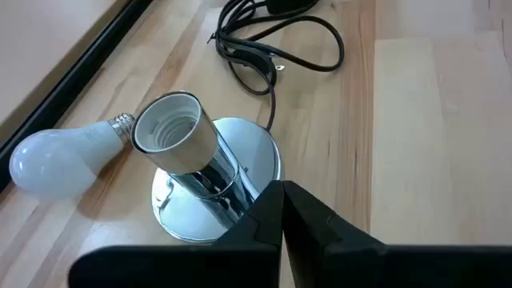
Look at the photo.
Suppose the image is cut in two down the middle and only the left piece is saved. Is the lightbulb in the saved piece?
Yes.
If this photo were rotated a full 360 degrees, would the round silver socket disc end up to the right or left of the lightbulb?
Right.
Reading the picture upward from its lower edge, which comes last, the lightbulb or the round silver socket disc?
The lightbulb.
